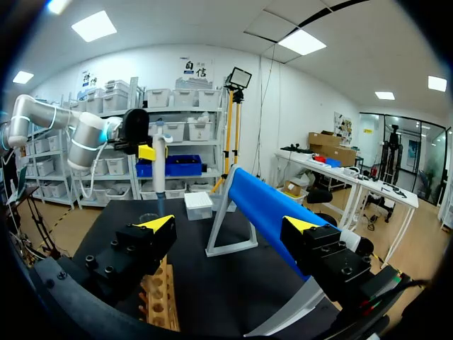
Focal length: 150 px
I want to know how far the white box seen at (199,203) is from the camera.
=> roughly 57.3cm
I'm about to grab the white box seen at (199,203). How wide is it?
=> roughly 10.3cm
